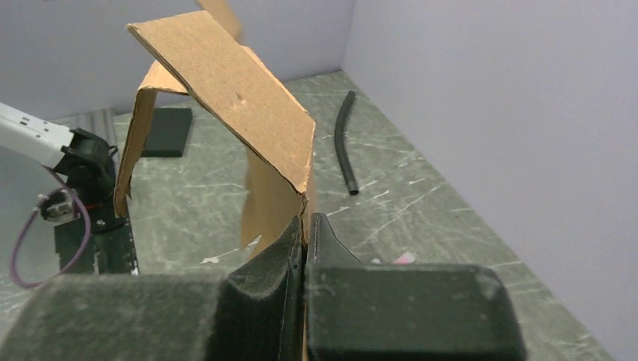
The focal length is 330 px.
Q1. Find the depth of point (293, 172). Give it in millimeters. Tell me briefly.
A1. The camera is separated from point (293, 172) by 104 millimeters.

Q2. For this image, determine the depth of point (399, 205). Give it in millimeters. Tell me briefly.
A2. The estimated depth of point (399, 205) from the camera is 756 millimeters.

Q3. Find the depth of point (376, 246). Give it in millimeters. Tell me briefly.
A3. In this image, the depth of point (376, 246) is roughly 679 millimeters.

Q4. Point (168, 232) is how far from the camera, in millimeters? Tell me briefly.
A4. The camera sees point (168, 232) at a depth of 650 millimeters.

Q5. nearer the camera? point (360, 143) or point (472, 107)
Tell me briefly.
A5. Out of point (360, 143) and point (472, 107), closest to the camera is point (472, 107).

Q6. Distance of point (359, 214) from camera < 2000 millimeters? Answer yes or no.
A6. yes

